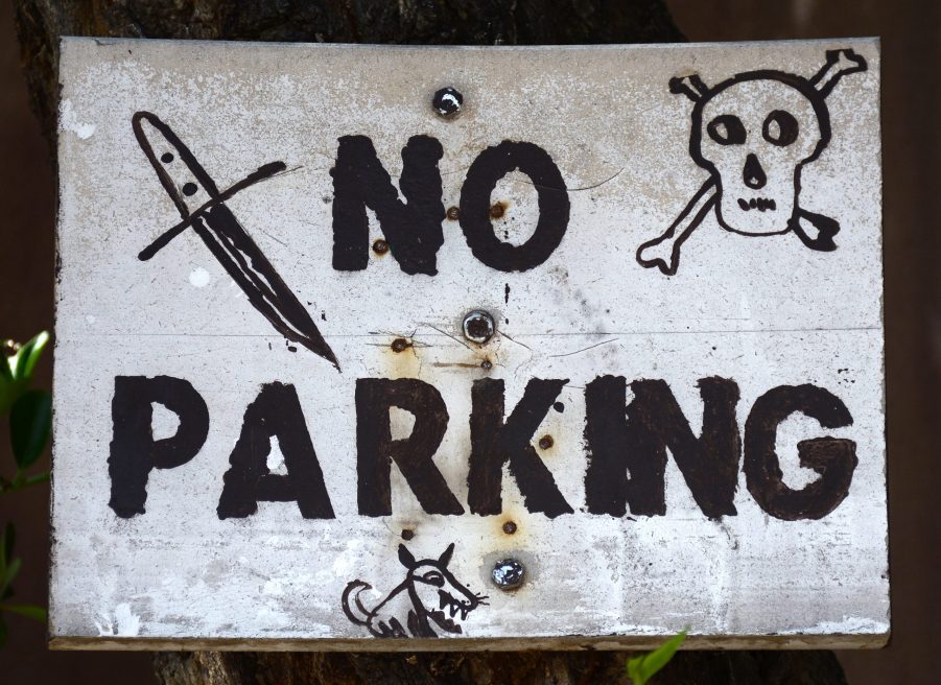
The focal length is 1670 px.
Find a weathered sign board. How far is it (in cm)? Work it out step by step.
Pixel: (471, 346)
Edge pixels: (57, 352), (878, 346)
Size in pixels = √((878 - 57)² + (352 - 346)²) = 821 px
Actual size ≈ 40.0 cm
Depth = focal length · actual size / size in pixels = 1670 · 40.0 / 821 = 81.4 cm
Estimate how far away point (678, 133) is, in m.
0.82
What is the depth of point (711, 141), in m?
0.82
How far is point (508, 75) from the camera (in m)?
0.82
